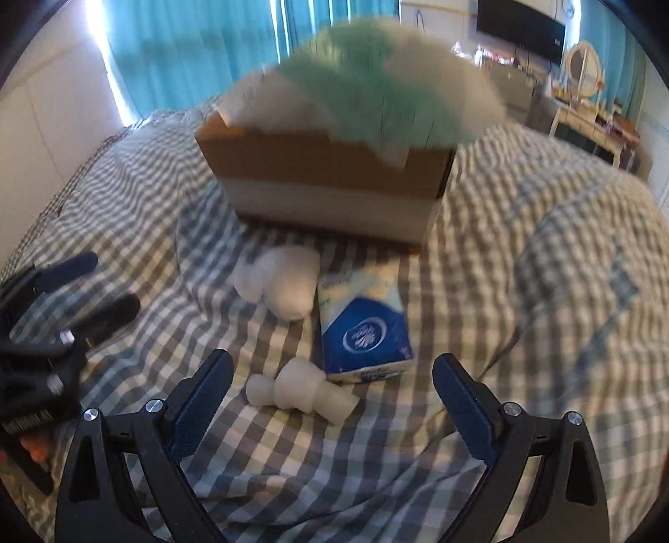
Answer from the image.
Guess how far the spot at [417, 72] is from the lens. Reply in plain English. 7.0 centimetres from the camera.
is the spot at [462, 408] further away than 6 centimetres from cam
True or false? True
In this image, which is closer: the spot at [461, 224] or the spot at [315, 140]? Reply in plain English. That would be the spot at [315, 140].
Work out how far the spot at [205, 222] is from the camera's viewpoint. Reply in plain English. Roughly 24.6 centimetres from the viewpoint.
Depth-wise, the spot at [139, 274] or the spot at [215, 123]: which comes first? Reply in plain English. The spot at [215, 123] is closer.
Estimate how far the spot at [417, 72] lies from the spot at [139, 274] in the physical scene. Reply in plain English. It's about 26.6 centimetres.
